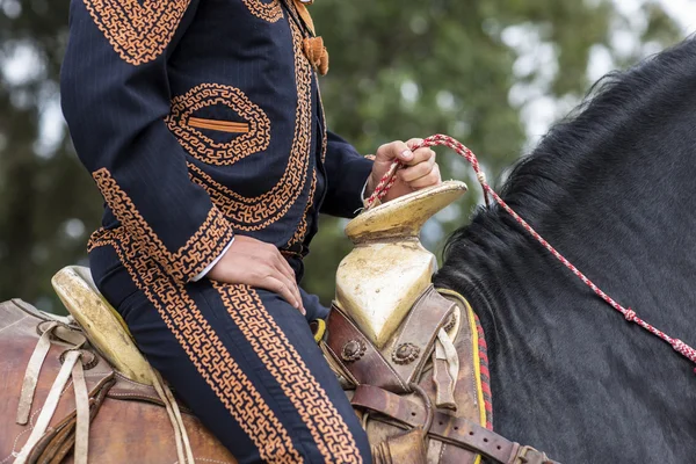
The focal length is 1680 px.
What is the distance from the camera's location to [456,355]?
436 centimetres

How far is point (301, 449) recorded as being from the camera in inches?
153

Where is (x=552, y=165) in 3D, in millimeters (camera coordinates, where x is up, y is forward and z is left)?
(199, 5008, -610)

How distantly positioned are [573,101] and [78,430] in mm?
21148

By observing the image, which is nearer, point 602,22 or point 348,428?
point 348,428

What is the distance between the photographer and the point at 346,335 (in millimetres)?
4570

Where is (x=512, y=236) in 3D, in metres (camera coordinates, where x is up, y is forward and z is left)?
(-0.01, 4.93, -0.48)

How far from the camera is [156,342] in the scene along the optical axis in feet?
13.7

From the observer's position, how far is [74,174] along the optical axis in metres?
20.3

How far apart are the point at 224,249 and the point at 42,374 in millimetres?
632

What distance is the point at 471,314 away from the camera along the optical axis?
4.59 m

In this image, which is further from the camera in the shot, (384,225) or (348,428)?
(384,225)

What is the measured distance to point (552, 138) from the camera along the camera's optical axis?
5082mm

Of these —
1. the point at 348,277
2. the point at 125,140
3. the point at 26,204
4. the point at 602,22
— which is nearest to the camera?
the point at 125,140

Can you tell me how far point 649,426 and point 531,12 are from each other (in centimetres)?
1847

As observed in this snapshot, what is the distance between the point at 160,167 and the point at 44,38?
637 inches

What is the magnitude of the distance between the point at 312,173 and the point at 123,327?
0.74 meters

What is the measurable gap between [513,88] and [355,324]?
16.5 meters

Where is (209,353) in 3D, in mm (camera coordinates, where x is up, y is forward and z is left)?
(-292, 4051, 334)

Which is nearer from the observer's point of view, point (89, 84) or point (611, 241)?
point (89, 84)

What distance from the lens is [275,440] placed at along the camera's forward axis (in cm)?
392

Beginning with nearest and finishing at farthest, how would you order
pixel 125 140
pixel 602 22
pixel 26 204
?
pixel 125 140 < pixel 26 204 < pixel 602 22

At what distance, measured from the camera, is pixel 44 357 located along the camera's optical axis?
4.43 meters
